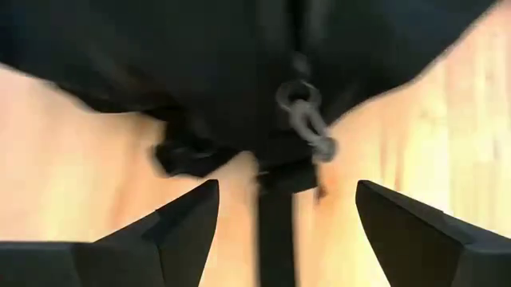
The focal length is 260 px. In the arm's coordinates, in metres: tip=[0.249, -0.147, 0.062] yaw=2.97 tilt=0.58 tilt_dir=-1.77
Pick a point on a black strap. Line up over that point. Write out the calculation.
Black strap: at (275, 234)
Where the gripper would land: (273, 196)
Offset right in the picture ≈ 0.001 m
Offset up in the picture ≈ -0.024 m
Picture right, in the arm's axes = (cos(yaw), sin(yaw)) = (cos(2.97), sin(2.97)) = (-0.985, 0.171)
Picture up, in the arm's axes = (-sin(yaw), cos(yaw)) = (-0.171, -0.985)
Move = offset right · picture right + offset up · picture up = 0.001 · (-0.985, 0.171) + (-0.024) · (-0.171, -0.985) = (0.003, 0.024) m
New position = tip + move = (0.249, -0.147) + (0.003, 0.024) = (0.252, -0.123) m
Length of the move = √(0.003² + 0.024²) = 0.024 m
Lined up before the move (within 0.02 m)? 0.024 ≥ 0.02, so no
